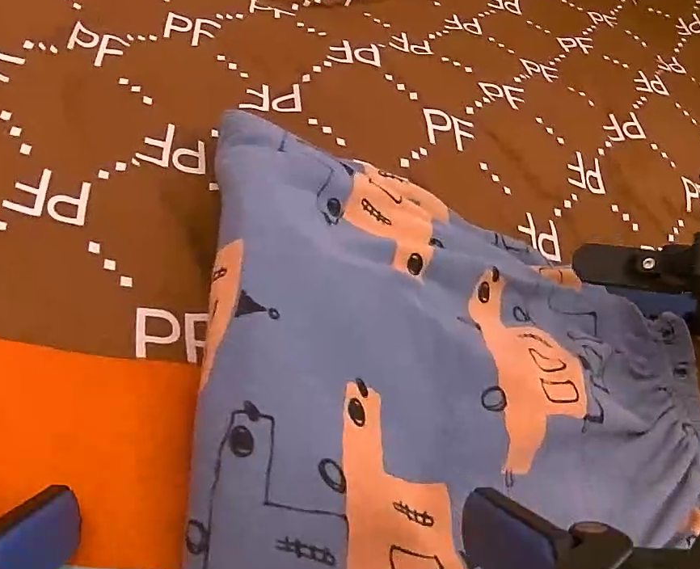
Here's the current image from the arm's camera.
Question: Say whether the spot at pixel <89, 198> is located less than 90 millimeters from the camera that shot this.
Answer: No

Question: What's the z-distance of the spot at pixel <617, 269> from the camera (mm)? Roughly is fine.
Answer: 234

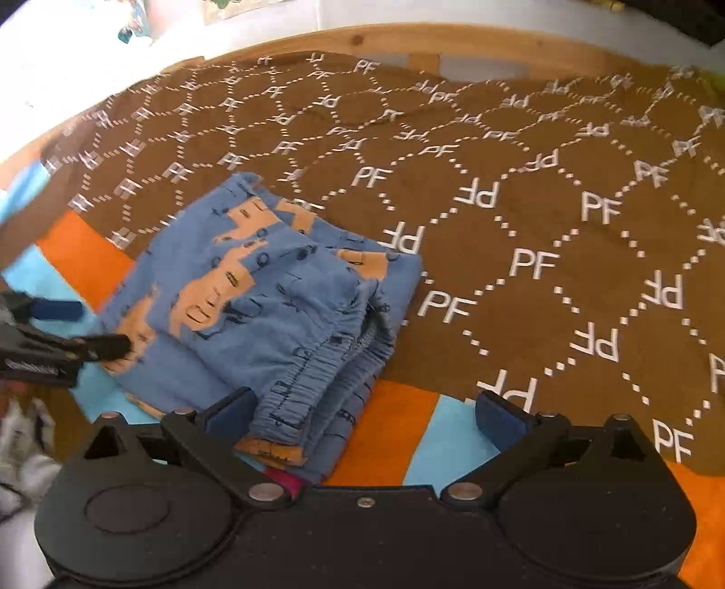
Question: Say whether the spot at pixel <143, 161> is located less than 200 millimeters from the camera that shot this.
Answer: No

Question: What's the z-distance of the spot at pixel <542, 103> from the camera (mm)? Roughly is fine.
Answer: 300

